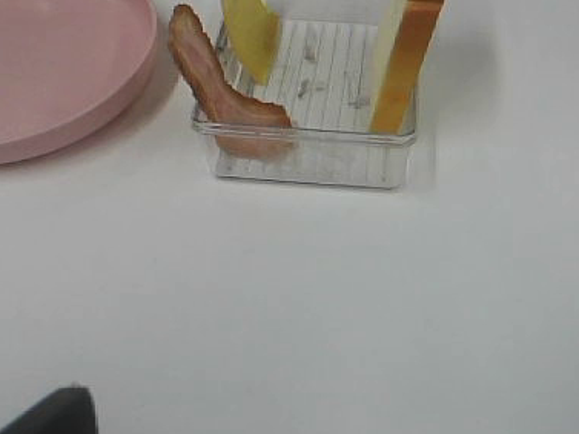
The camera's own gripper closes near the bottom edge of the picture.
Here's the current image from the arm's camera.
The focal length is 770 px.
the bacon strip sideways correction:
Left: 6.1 cm.
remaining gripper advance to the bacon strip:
35.5 cm.
